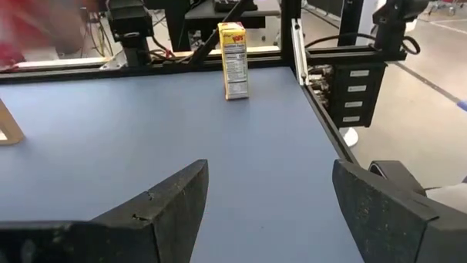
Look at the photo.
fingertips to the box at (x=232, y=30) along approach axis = 12.8 in.
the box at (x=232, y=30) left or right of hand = Left.
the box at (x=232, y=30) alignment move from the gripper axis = 1.5 in to the left, then 2.5 in up.
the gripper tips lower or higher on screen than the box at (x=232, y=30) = Lower.
